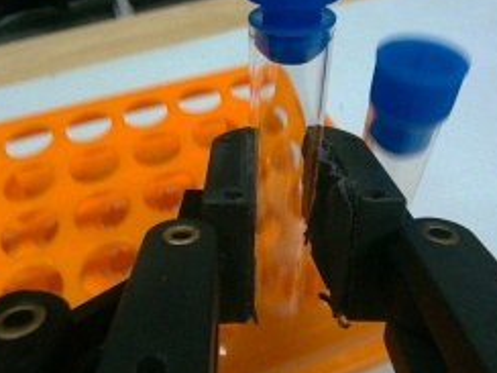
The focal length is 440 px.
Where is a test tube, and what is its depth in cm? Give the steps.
Location: (424, 64)
Endpoints: (382, 164), (430, 38)
Size in pixels = sqrt((430 - 382)^2 + (164 - 38)^2) = 135 px
True size: about 2.6 cm
Depth = focal length * true size / size in pixels = 440 * 2.6 / 135 = 8.5 cm
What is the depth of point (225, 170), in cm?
8.7
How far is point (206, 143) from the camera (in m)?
0.17
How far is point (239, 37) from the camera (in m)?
0.31
